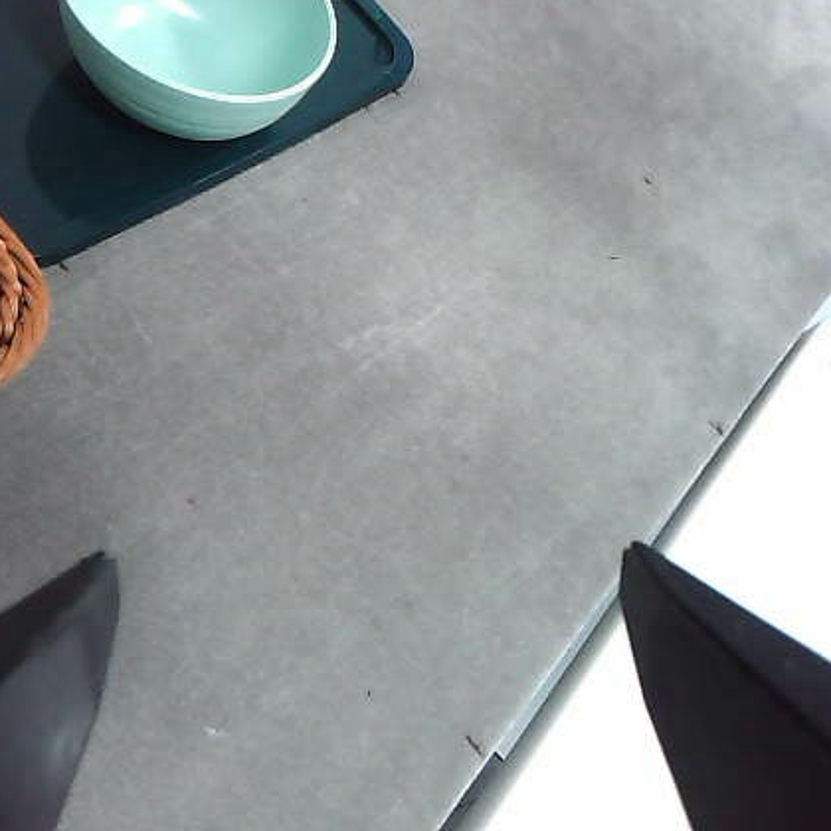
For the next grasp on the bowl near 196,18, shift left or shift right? left
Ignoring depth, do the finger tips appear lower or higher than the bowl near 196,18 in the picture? lower
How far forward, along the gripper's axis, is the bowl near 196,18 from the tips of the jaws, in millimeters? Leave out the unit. 367
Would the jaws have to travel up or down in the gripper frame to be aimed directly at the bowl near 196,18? up
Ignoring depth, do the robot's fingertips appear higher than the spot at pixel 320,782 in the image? yes
